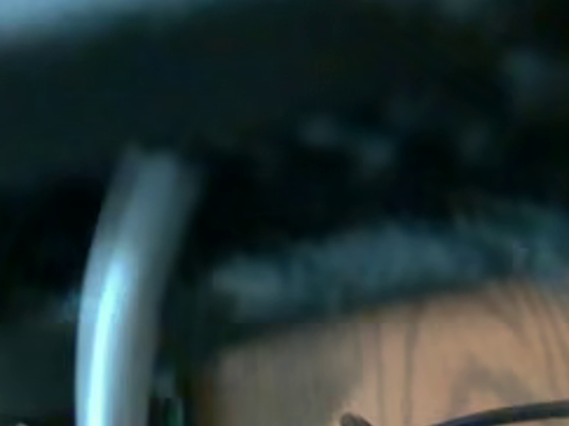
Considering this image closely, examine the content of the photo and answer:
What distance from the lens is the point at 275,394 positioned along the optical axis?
45.4cm

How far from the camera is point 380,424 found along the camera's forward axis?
39.9cm

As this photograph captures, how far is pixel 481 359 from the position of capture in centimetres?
40.0

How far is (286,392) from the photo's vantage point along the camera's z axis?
1.480 feet

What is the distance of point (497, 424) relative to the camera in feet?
1.194

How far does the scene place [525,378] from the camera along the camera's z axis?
1.236 feet

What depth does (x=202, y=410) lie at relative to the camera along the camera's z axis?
1.554 ft
